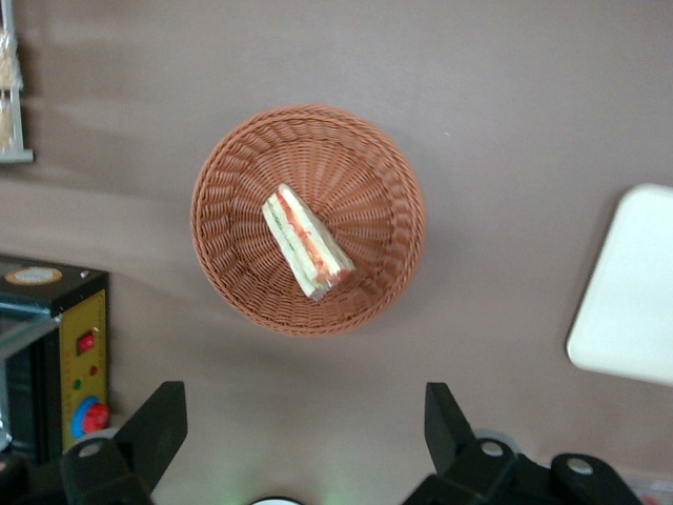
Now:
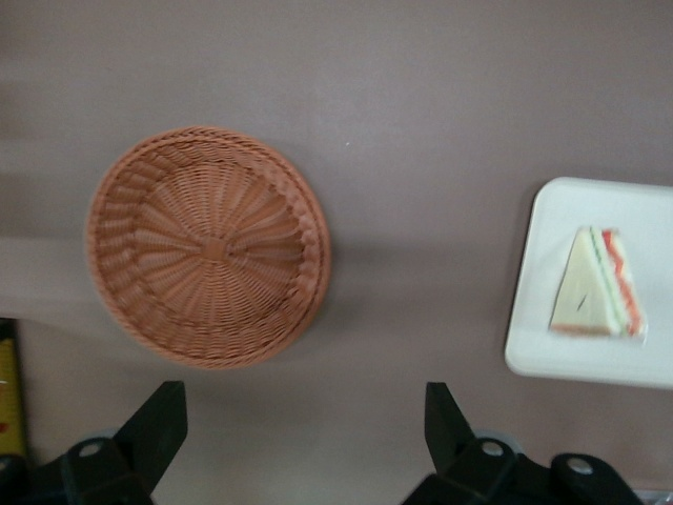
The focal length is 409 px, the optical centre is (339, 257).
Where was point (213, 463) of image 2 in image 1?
[278, 422]
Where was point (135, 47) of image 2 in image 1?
[252, 19]
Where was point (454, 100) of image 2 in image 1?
[557, 101]
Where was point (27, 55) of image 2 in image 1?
[148, 19]
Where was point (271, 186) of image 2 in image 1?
[370, 168]
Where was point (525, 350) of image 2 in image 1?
[586, 346]
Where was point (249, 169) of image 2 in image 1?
[351, 150]
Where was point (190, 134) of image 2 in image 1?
[306, 112]
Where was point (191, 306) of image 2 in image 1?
[278, 275]
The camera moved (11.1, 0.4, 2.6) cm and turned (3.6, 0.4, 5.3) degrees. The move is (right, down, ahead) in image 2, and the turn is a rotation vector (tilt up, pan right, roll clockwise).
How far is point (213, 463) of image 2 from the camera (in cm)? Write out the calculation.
Same point in image 1: (278, 422)
Lens distortion: small
With the camera's turn undone = (278, 422) rotated by (-3.6, -0.4, -5.3) degrees = (290, 458)
Shift in x = 290 - 213 = 77 px
Pixels from centre = 290 - 339 = -49 px
Depth = (focal length * move right - pixels from centre * move ahead) / shift = (409 * 11.1 - (-49) * 2.6) / 77 = (4539.9 - (-127.4)) / 77 = 4667.3 / 77 = 60.6 cm
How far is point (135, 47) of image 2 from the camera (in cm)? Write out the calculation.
Same point in image 1: (252, 19)
Lens distortion: small
With the camera's turn undone = (252, 19) rotated by (-3.6, -0.4, -5.3) degrees = (232, 61)
Shift in x = 232 - 135 = 97 px
Pixels from centre = 232 - 339 = -107 px
Depth = (focal length * move right - pixels from centre * move ahead) / shift = (409 * 11.1 - (-107) * 2.6) / 97 = (4539.9 - (-278.2)) / 97 = 4818.1 / 97 = 49.7 cm
